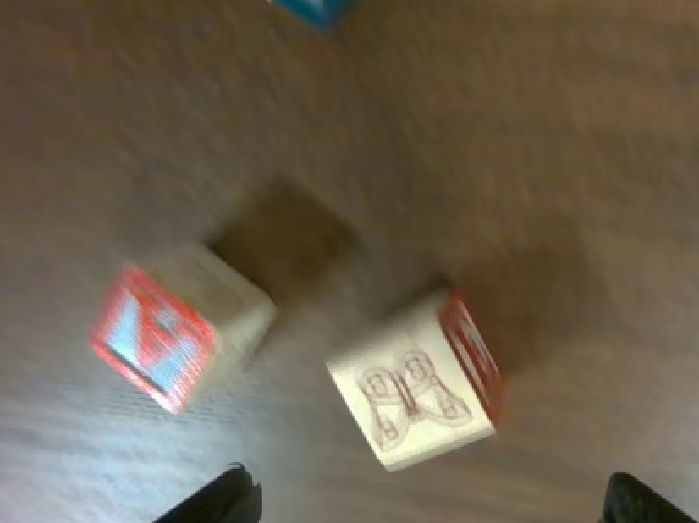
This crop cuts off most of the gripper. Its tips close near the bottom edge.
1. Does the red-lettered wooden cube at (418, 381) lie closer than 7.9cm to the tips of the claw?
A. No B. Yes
B. Yes
